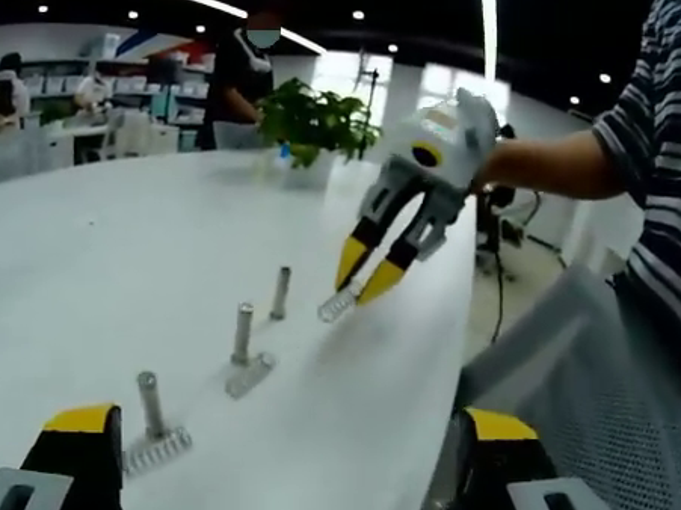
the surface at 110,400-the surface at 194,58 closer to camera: the surface at 110,400
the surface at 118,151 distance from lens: 210.1 centimeters
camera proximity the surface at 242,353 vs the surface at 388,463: the surface at 388,463
